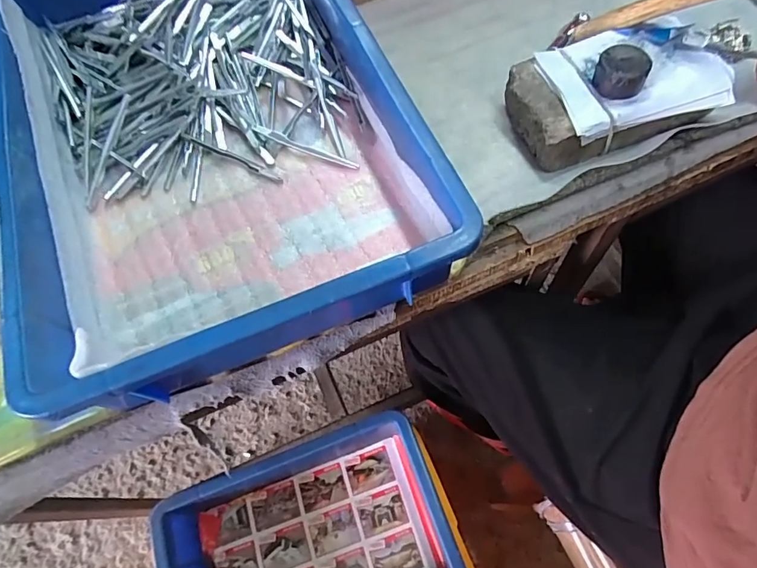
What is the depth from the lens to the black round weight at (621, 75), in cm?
36.4
